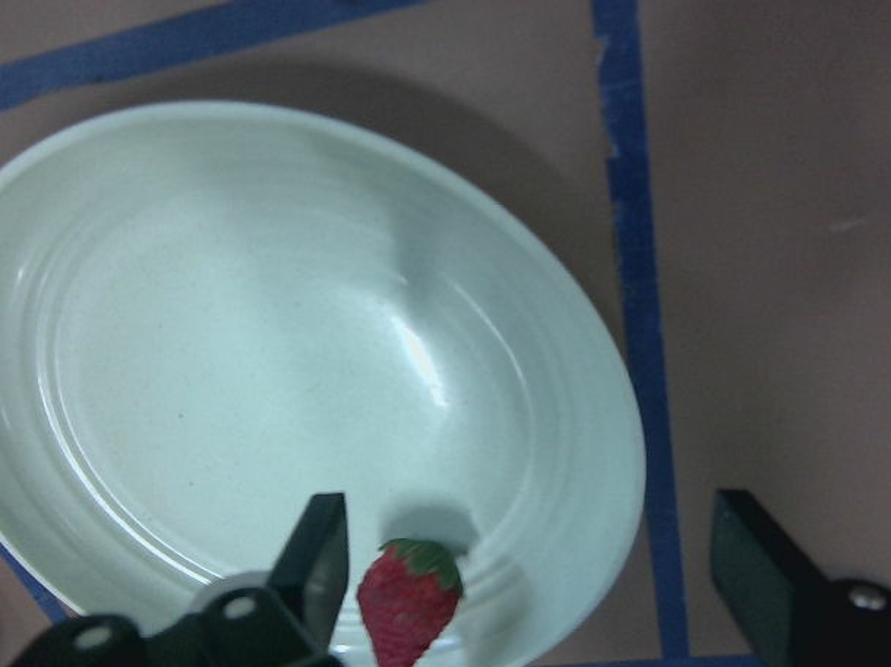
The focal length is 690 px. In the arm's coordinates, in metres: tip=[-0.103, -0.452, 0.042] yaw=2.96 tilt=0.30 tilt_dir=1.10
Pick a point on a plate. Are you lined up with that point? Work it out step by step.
Plate: at (268, 310)
Spot straight below the gripper: (534, 430)
Offset right in the image ≈ -0.071 m
Offset up in the image ≈ 0.034 m
Image right, in the arm's axes = (cos(yaw), sin(yaw)) = (cos(2.96), sin(2.96)) = (-0.984, 0.181)
Image up, in the arm's axes = (-sin(yaw), cos(yaw)) = (-0.181, -0.984)
Move = offset right × image right + offset up × image up = -0.071 × (-0.984, 0.181) + 0.034 × (-0.181, -0.984) = (0.064, -0.046) m
Goal = tip + move = (-0.103, -0.452) + (0.064, -0.046) = (-0.039, -0.498) m
Length of the move = √(0.064² + (-0.046)²) = 0.079 m
Lined up (within 0.02 m)? 0.079 ≥ 0.02, so no
